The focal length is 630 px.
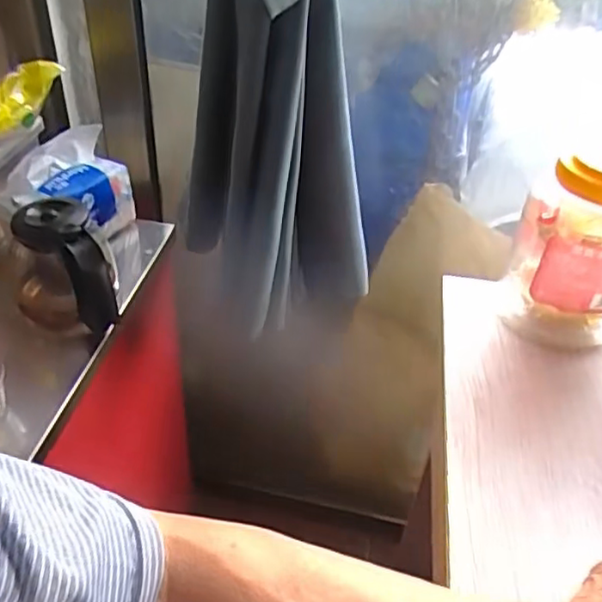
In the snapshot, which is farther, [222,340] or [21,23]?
[222,340]

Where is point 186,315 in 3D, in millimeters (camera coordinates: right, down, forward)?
(-242, 29, 1303)

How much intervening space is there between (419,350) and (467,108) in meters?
0.427

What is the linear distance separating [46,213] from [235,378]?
0.792 metres

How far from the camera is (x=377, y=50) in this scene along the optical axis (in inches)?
34.16

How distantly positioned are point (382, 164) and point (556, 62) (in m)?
0.309

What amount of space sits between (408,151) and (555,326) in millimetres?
369

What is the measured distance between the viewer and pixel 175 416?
3.692 ft

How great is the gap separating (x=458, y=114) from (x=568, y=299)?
1.607ft

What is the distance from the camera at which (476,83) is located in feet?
3.007

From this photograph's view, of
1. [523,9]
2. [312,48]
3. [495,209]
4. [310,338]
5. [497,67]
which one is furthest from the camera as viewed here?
[310,338]

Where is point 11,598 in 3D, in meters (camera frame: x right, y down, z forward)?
(-0.121, 0.125, 0.255)

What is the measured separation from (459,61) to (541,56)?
0.470ft

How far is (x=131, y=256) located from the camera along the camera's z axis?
835 millimetres

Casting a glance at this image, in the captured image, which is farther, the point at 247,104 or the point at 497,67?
the point at 497,67

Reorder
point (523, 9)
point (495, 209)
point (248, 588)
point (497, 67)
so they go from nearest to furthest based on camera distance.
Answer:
point (248, 588), point (523, 9), point (497, 67), point (495, 209)

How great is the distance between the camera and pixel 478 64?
87.9 centimetres

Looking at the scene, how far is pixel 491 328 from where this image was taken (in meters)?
0.600

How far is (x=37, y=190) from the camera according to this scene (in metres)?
0.713

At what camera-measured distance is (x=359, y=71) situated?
0.939m

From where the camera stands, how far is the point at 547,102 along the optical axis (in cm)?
104.4

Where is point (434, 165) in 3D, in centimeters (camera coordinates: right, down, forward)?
(22.2, -22.8, 107.5)

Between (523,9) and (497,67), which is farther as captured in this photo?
(497,67)
